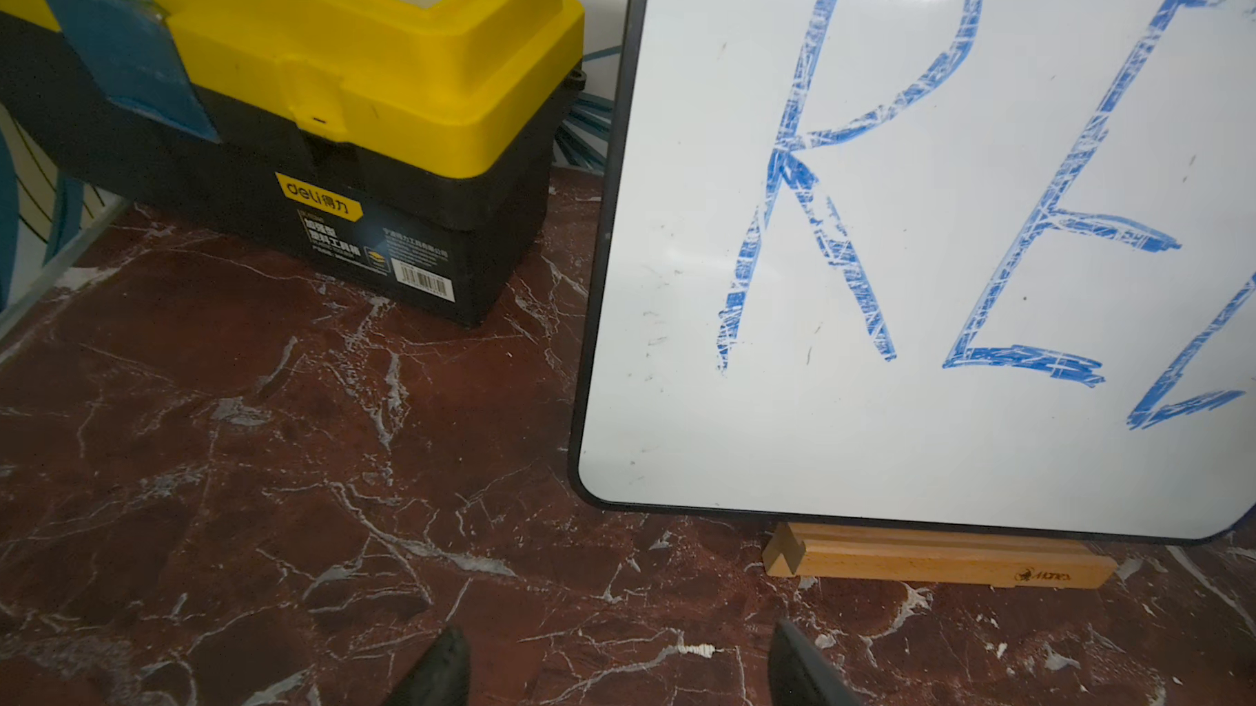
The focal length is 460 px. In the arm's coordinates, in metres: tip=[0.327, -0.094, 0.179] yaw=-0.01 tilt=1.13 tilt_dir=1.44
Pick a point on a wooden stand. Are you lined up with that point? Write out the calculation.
Wooden stand: at (808, 549)
Going straight down, the gripper lands at: (538, 705)
Offset right in the picture ≈ 0.121 m
Offset up in the picture ≈ 0.058 m
Picture right, in the arm's axes = (cos(yaw), sin(yaw)) = (cos(-0.01), sin(-0.01)) = (1.000, -0.010)
Picture up, in the arm's axes = (-sin(yaw), cos(yaw)) = (0.010, 1.000)
Move = offset right × picture right + offset up × picture up = 0.121 × (1.000, -0.010) + 0.058 × (0.010, 1.000) = (0.122, 0.057) m
New position = tip + move = (0.327, -0.094) + (0.122, 0.057) = (0.449, -0.037) m
Length of the move = √(0.122² + 0.057²) = 0.135 m
Lined up (within 0.02 m)? 0.135 ≥ 0.02, so no
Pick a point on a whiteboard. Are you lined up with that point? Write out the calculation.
Whiteboard: at (937, 302)
Going straight down, the gripper lands at: (538, 705)
Offset right in the picture ≈ 0.140 m
Offset up in the picture ≈ 0.125 m
Picture right, in the arm's axes = (cos(yaw), sin(yaw)) = (cos(-0.01), sin(-0.01)) = (1.000, -0.010)
Picture up, in the arm's axes = (-sin(yaw), cos(yaw)) = (0.010, 1.000)
Move = offset right × picture right + offset up × picture up = 0.140 × (1.000, -0.010) + 0.125 × (0.010, 1.000) = (0.141, 0.124) m
New position = tip + move = (0.327, -0.094) + (0.141, 0.124) = (0.468, 0.030) m
Length of the move = √(0.141² + 0.124²) = 0.188 m
Lined up (within 0.02 m)? 0.188 ≥ 0.02, so no
